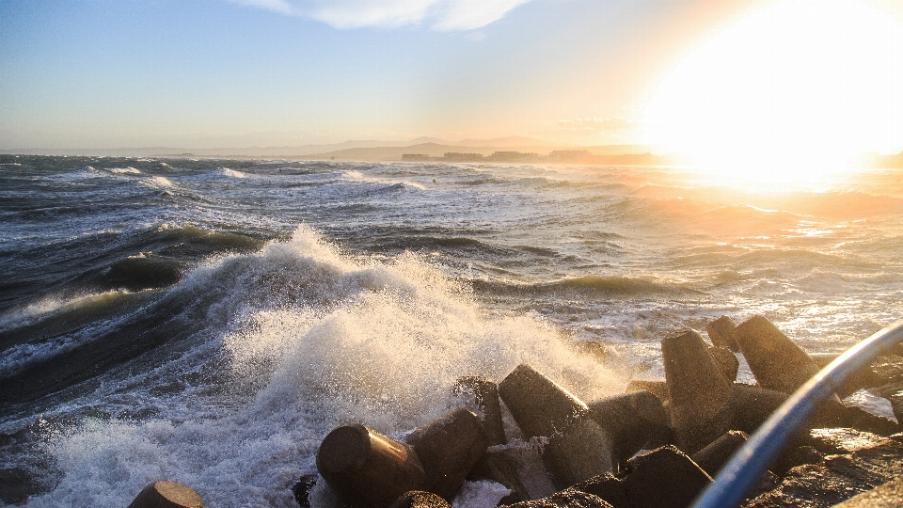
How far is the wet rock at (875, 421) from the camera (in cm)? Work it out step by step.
Opposite edges: (845, 415), (900, 430)
True span: about 36.0 cm
Span in the image = sqrt((900 - 845)^2 + (430 - 415)^2) = 57 px
Focal length: about 490 px
Distance = focal length * true span / span in the image = 490 * 36.0 / 57 = 309.5 cm
